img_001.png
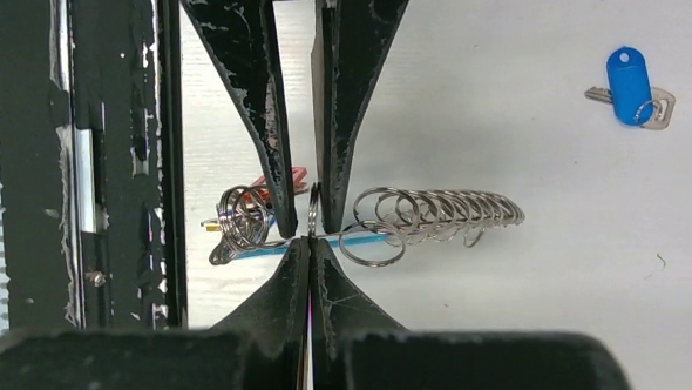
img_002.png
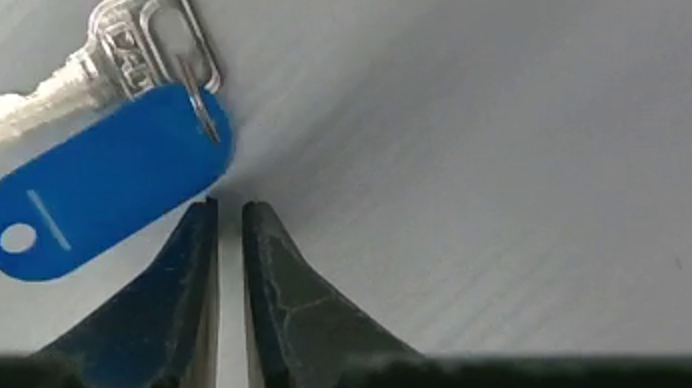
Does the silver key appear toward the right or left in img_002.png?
left
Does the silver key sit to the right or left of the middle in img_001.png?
right
